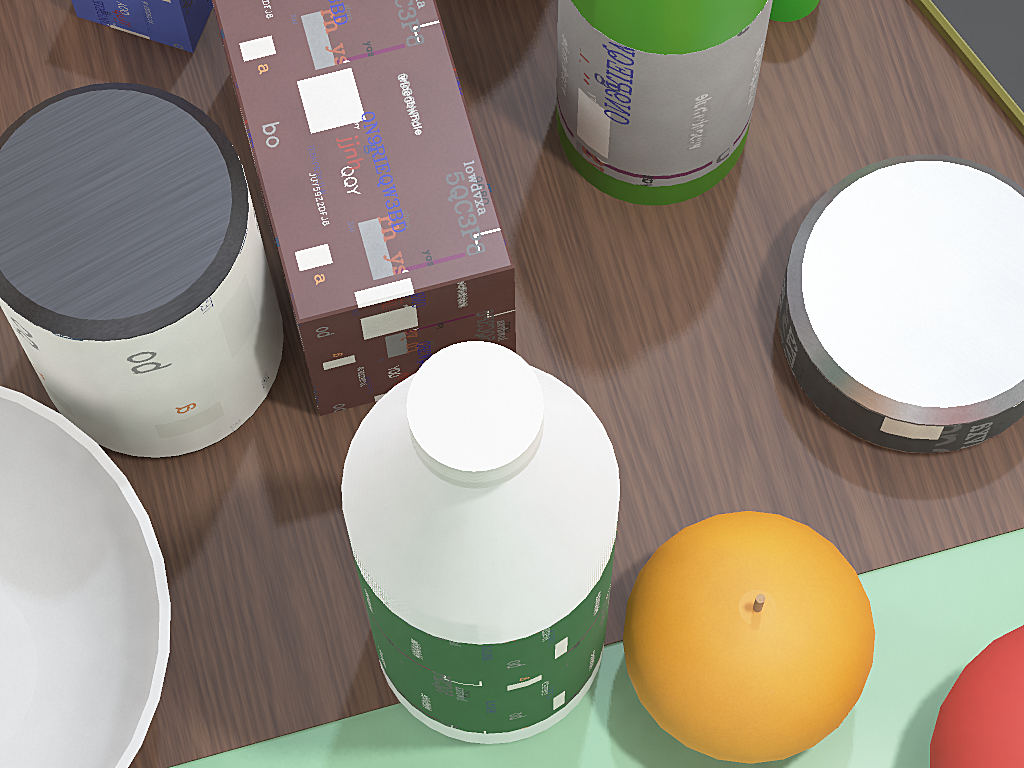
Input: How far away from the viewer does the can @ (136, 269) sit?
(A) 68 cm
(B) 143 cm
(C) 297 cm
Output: (A) 68 cm
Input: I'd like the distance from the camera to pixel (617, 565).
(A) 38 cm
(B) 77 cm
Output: (B) 77 cm
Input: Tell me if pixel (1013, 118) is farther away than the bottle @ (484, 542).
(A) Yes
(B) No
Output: (A) Yes
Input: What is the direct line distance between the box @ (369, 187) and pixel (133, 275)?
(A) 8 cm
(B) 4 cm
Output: (A) 8 cm
